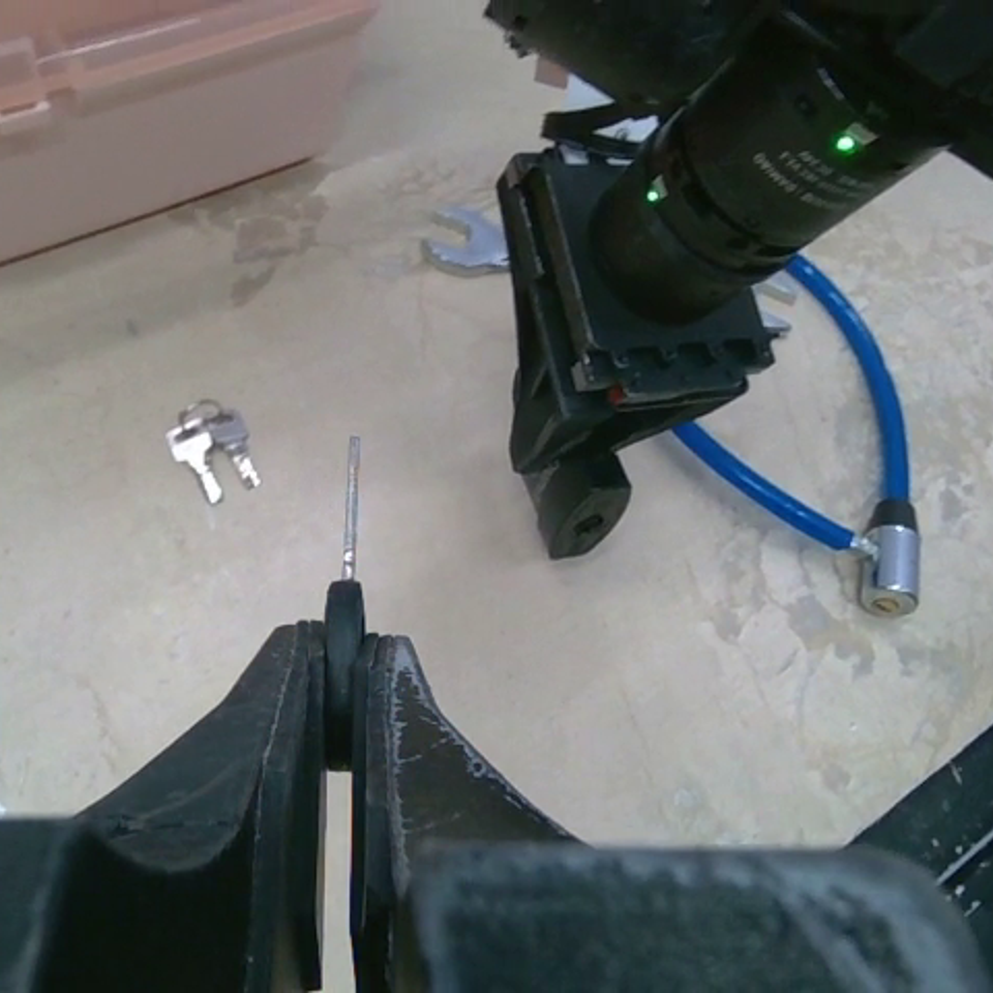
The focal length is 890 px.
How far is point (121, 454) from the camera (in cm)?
40.4
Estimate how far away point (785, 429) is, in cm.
48.8
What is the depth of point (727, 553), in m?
0.443
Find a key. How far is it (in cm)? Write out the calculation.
Pixel: (226, 429)
Edges: (218, 416), (260, 479)
Apparent size = √((260 - 218)² + (479 - 416)²) = 76 px
Real size ≈ 3.7 cm
Distance = focal length · real size / apparent size = 890 · 3.7 / 76 = 43.3 cm
